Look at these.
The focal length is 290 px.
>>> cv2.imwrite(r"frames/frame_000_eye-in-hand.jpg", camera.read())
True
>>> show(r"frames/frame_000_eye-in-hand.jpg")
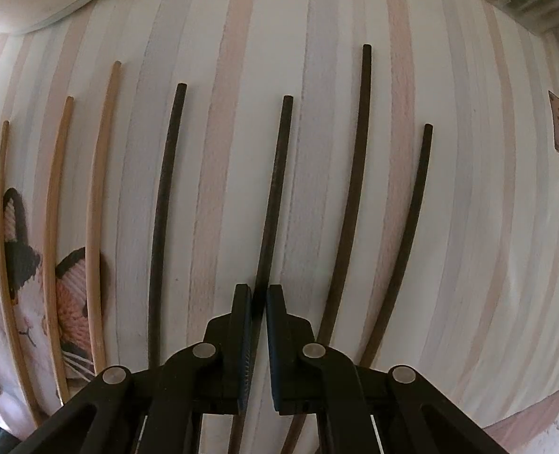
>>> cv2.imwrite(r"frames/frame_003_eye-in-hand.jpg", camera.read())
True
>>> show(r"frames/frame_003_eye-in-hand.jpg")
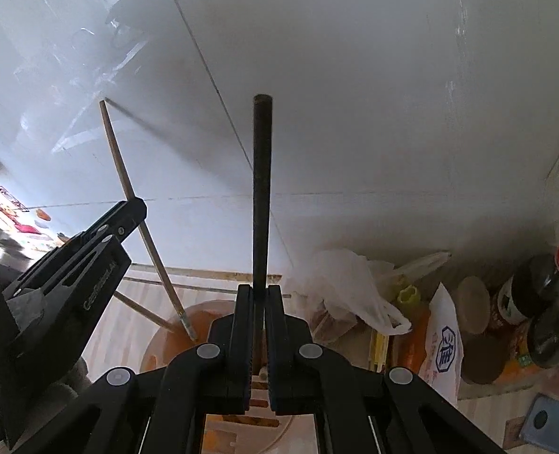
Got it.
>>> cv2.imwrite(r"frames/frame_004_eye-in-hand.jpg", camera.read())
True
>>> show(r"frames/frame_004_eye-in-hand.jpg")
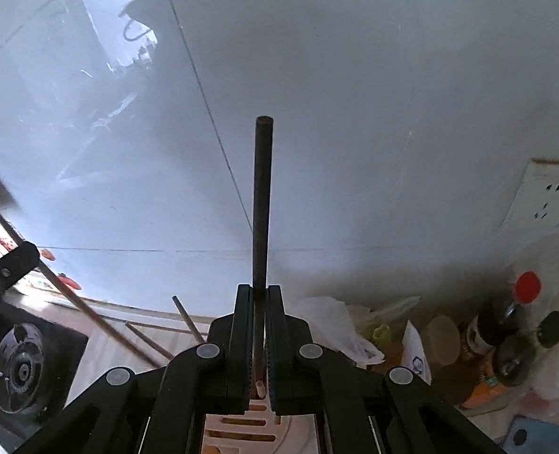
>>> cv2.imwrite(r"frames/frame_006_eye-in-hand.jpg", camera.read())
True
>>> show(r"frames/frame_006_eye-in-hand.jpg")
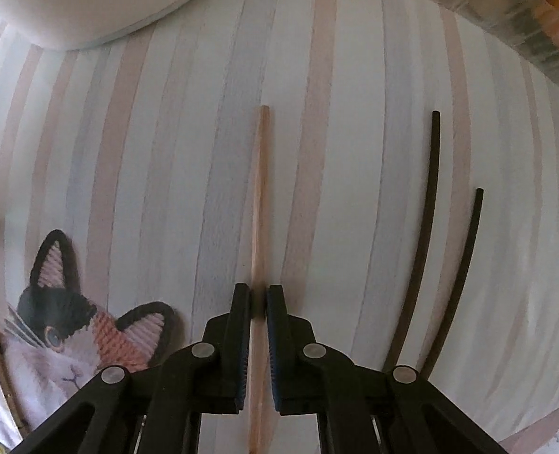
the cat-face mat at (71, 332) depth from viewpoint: 11.7 centimetres
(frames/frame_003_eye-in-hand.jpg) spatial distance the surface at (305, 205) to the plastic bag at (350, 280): 7.5 centimetres
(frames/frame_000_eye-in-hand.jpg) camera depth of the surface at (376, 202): 12.4 centimetres
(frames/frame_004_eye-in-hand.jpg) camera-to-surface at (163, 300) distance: 42.3 centimetres
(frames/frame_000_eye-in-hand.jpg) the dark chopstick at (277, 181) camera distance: 12.0 centimetres
